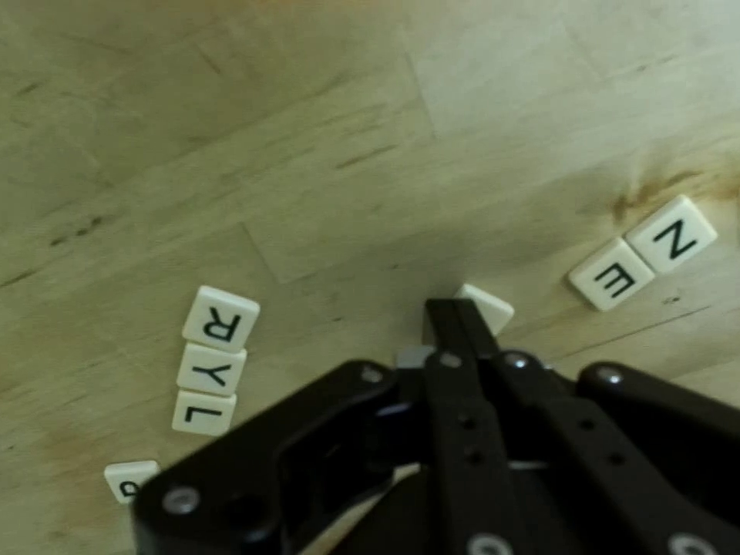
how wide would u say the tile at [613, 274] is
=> 0.018m
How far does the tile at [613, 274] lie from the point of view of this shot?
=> 0.168m
